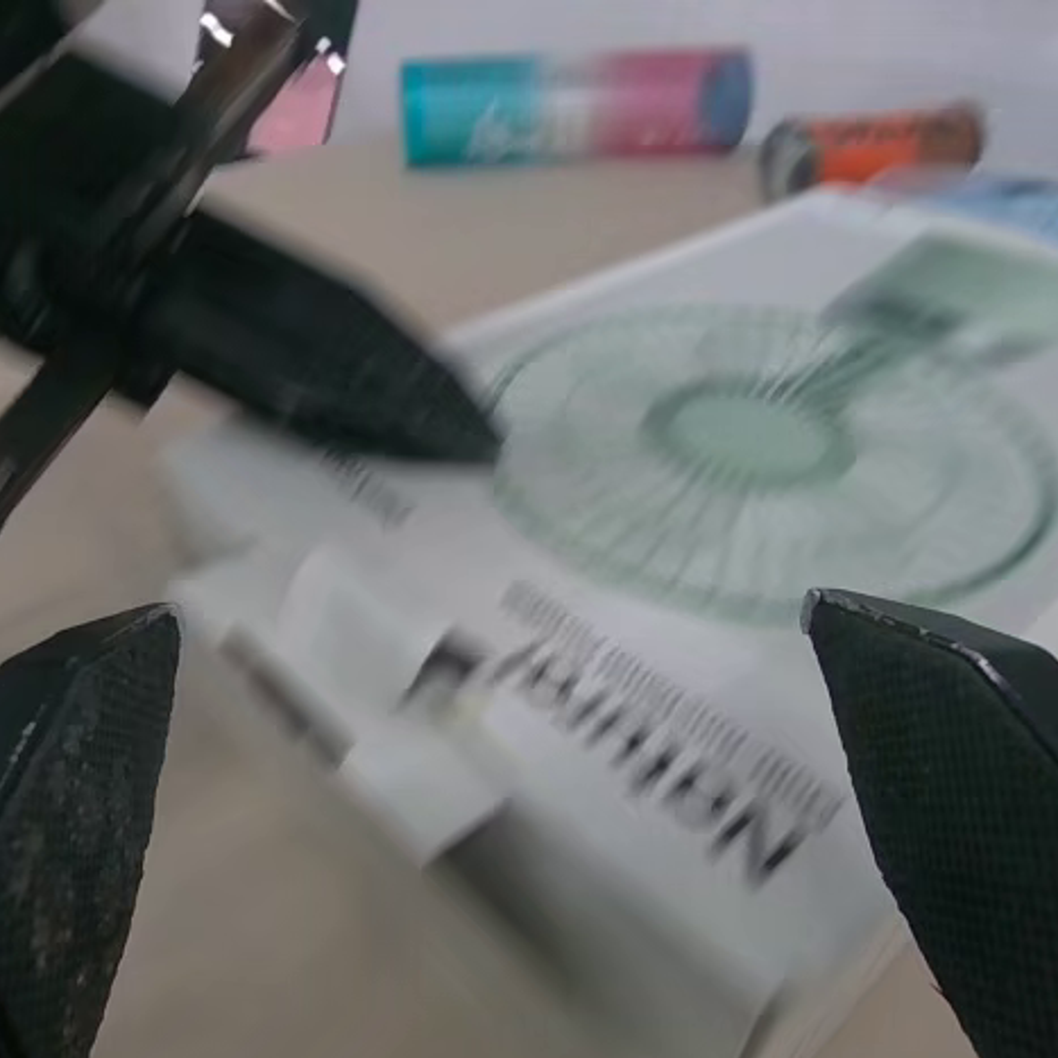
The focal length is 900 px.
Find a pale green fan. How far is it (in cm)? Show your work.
Location: (717, 458)
Edge pixels: (501, 463), (1054, 463)
Apparent size = 1054 - 501 = 553 px
Actual size ≈ 11.0 cm
Distance = focal length · actual size / apparent size = 900 · 11.0 / 553 = 17.9 cm
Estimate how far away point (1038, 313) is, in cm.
22.4
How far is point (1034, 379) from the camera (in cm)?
20.1
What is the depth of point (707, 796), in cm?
11.9
